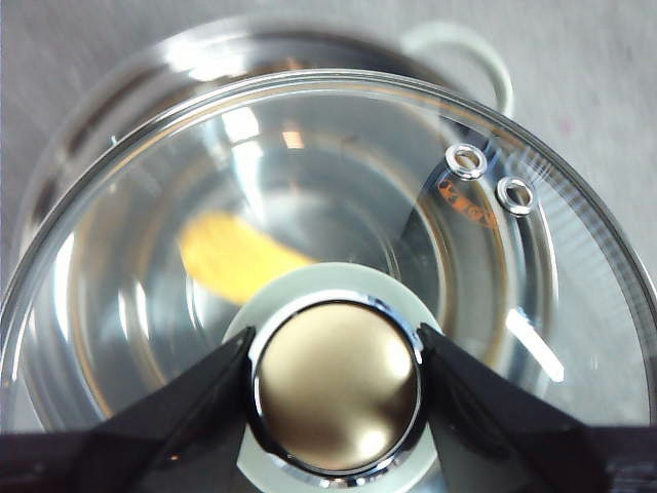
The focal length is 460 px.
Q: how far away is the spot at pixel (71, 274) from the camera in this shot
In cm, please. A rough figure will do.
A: 17 cm
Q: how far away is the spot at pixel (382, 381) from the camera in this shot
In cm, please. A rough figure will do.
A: 10 cm
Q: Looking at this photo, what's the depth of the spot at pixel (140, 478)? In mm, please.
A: 66 mm
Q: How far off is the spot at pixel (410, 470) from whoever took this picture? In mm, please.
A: 114 mm
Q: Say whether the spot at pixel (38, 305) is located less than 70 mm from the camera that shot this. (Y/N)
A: N
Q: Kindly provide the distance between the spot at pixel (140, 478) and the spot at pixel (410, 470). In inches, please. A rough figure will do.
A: 3 in
